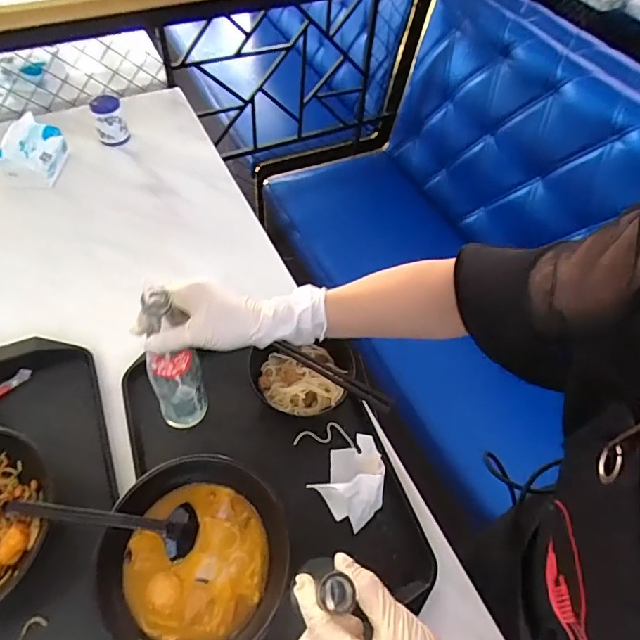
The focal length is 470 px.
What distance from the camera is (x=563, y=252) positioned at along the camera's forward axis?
0.352m

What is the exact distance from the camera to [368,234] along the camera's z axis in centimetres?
133.6

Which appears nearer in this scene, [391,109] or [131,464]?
[131,464]

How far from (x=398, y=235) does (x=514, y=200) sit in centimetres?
31.8

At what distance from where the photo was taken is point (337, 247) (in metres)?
1.332

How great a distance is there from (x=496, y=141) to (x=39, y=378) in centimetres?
111.3

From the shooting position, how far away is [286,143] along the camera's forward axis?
51.64 inches

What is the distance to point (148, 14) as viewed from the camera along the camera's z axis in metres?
0.915

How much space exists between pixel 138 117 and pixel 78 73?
0.162m

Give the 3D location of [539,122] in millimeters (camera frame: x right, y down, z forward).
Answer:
(497, -448, 1063)

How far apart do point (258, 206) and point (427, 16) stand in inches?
26.90

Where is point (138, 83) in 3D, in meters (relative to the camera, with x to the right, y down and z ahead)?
(-0.408, -0.534, 1.011)

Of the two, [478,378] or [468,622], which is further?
[478,378]

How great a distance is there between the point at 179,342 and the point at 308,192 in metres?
0.980

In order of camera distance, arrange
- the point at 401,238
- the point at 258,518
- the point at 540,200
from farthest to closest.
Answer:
the point at 401,238
the point at 540,200
the point at 258,518

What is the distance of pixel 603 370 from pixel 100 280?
696 millimetres

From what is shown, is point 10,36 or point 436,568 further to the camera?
point 10,36

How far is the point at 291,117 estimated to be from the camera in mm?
1234

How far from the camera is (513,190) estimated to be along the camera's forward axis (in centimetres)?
112.9

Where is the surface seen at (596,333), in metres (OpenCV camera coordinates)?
(0.169, 0.008, 0.297)

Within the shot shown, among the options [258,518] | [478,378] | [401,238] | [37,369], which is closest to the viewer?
[258,518]

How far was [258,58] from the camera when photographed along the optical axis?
1118 millimetres

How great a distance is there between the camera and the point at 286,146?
132.3cm
